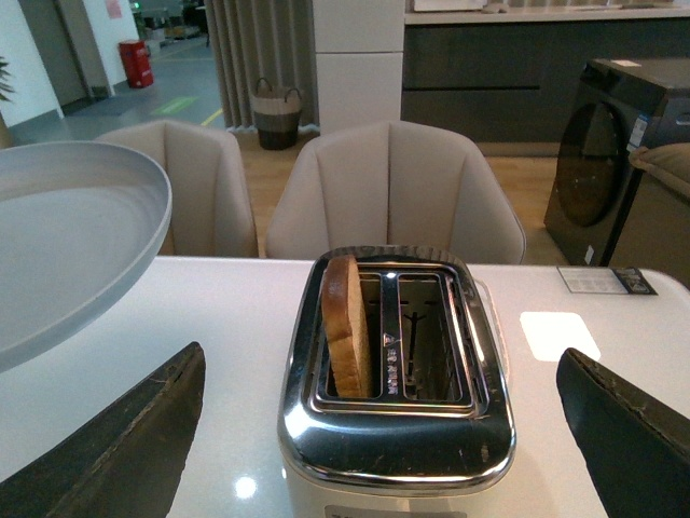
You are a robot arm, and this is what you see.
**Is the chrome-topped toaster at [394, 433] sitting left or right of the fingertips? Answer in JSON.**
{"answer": "right"}

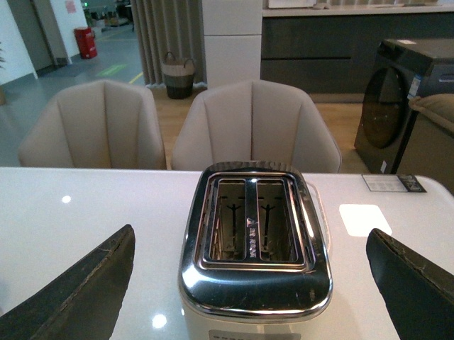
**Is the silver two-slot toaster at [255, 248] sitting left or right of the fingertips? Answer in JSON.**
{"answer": "right"}

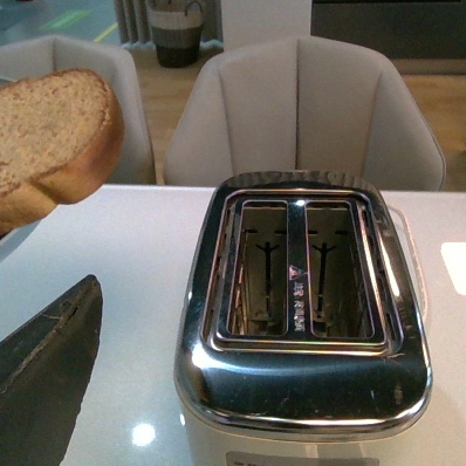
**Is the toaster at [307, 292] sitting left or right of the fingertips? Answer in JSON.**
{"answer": "right"}

